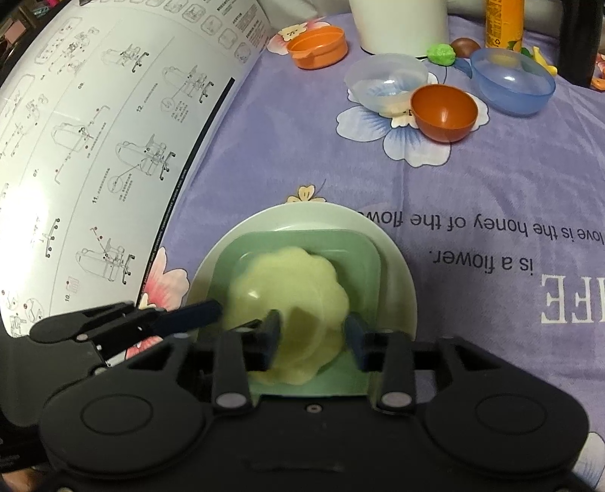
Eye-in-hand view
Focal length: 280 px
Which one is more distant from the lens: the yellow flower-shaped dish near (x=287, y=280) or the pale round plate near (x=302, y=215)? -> The pale round plate is further away.
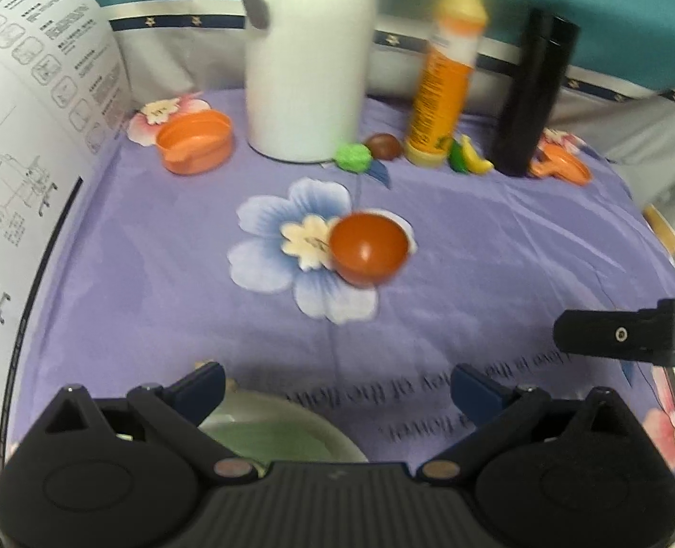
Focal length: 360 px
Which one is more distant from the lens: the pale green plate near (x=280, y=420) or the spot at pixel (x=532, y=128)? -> The spot at pixel (x=532, y=128) is further away.
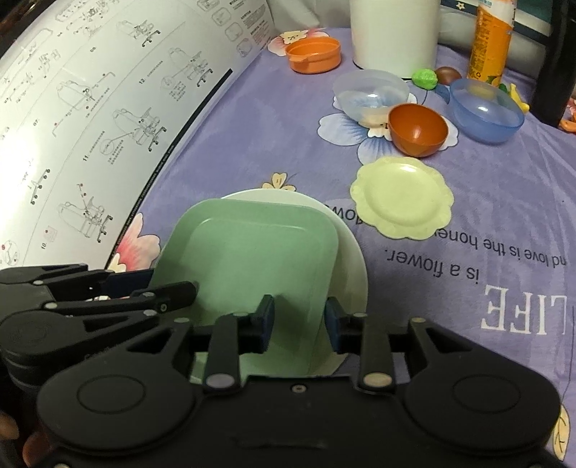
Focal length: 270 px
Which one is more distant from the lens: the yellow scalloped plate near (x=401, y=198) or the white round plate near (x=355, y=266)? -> The yellow scalloped plate is further away.
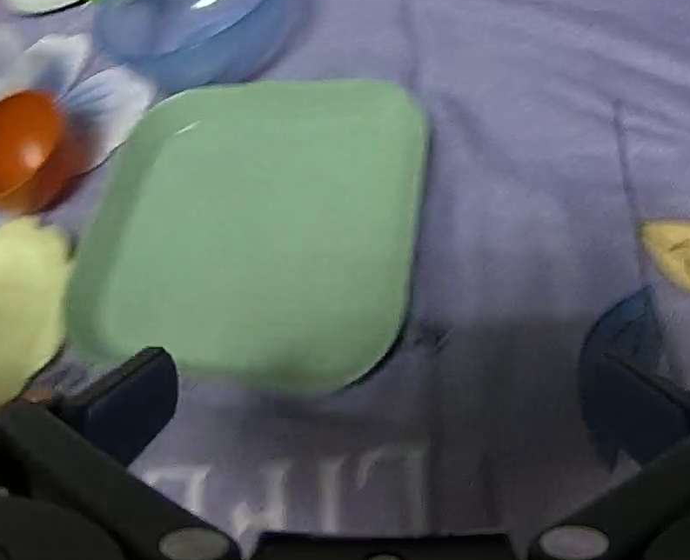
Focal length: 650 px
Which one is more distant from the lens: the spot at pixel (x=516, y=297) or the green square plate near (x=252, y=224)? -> The green square plate near (x=252, y=224) is further away.
